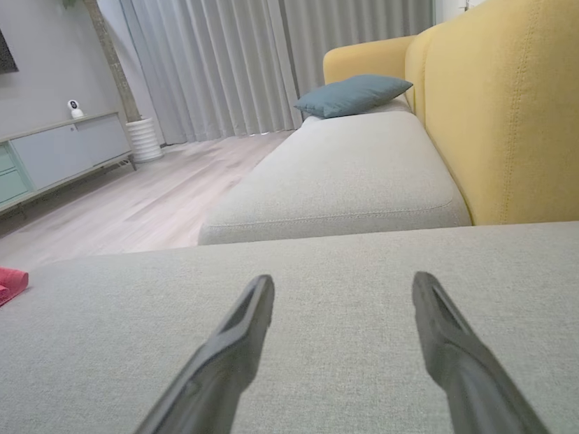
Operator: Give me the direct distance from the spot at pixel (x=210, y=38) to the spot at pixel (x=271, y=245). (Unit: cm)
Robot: Approximately 385.2 centimeters
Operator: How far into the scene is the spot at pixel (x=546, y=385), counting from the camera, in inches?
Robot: Approximately 7.7 inches
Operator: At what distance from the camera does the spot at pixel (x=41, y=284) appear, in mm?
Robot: Approximately 543 millimeters
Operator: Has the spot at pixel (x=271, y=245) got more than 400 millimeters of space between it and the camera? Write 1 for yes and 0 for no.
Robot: 1
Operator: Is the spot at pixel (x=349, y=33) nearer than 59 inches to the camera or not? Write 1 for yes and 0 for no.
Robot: 0
